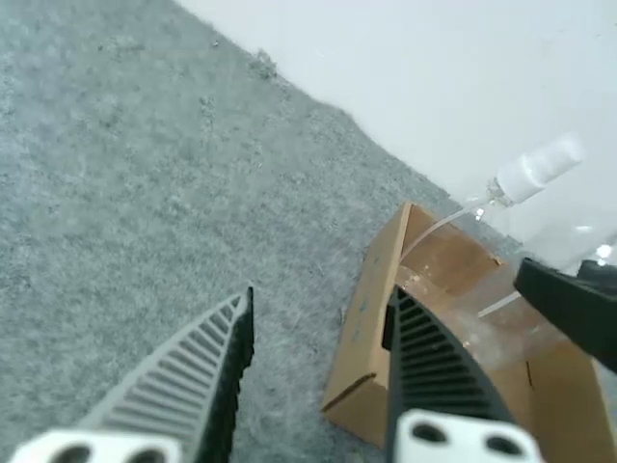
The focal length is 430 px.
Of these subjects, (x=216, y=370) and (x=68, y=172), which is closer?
(x=216, y=370)

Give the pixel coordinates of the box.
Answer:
(371,318)

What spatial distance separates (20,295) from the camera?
0.227m

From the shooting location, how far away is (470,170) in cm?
53.2

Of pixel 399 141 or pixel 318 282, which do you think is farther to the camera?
pixel 399 141

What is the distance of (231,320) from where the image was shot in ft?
0.377

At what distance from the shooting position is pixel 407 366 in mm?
106

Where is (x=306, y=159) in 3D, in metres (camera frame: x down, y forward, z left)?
(-0.074, 0.412, 0.000)

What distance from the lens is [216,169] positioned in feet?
1.140

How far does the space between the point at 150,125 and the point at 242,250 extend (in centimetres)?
12.9

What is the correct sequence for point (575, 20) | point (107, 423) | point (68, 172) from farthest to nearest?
1. point (575, 20)
2. point (68, 172)
3. point (107, 423)

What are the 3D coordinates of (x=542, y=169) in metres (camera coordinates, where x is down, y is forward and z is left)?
(-0.040, 0.253, -0.137)

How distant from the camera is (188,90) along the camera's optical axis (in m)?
0.393

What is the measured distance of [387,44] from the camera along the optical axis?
1.558 ft

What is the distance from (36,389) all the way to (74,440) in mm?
164

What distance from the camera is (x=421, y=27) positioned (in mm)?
451

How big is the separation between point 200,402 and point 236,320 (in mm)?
31

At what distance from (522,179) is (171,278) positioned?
0.221 m
